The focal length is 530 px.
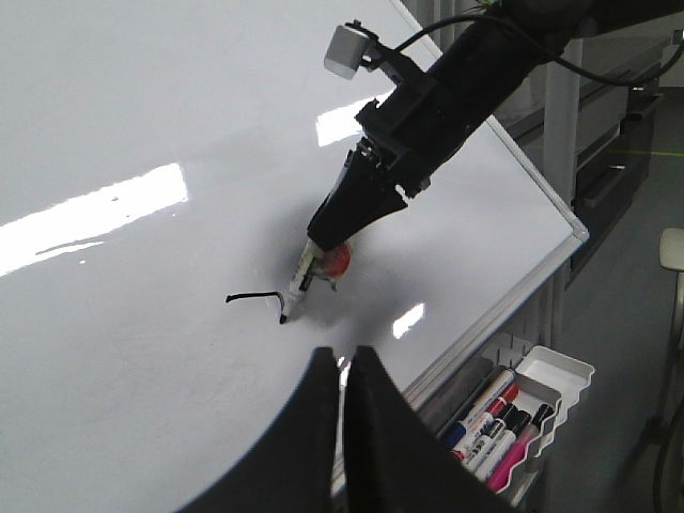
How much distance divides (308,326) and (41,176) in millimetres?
217

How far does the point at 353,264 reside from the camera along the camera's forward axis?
471 millimetres

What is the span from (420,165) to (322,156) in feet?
0.58

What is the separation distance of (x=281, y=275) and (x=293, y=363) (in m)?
0.07

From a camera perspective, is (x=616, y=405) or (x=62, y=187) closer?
(x=62, y=187)

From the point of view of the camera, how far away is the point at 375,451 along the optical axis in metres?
0.07

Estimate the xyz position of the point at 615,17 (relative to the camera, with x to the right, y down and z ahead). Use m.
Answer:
(0.175, -0.140, 0.342)

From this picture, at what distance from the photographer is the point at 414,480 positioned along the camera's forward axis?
0.07 metres

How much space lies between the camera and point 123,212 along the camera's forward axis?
1.247 ft

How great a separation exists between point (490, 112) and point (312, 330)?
0.689 ft

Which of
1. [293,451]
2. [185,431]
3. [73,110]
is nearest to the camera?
[293,451]

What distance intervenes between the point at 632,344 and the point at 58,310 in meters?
1.76

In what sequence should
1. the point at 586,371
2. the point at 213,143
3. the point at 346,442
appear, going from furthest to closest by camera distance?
the point at 586,371 > the point at 213,143 > the point at 346,442

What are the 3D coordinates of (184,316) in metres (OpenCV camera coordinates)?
(-0.111, 0.057, 0.369)

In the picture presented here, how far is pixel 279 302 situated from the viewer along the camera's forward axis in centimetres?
41.3

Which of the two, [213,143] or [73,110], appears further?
[213,143]

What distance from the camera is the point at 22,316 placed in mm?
321

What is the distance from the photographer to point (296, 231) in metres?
0.45

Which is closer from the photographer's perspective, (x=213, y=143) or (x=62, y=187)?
(x=62, y=187)

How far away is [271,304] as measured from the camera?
1.343 feet

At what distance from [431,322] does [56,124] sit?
13.59 inches

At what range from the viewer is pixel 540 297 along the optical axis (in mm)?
754

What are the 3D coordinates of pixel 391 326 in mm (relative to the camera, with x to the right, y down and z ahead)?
(43, 80, 460)
